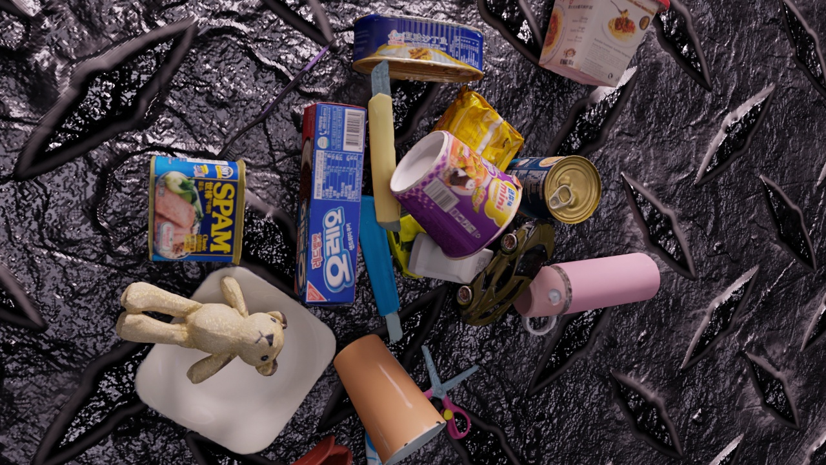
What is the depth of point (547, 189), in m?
0.663
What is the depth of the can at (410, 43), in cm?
63.7
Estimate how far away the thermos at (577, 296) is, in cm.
77.0
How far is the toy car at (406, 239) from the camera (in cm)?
68.0
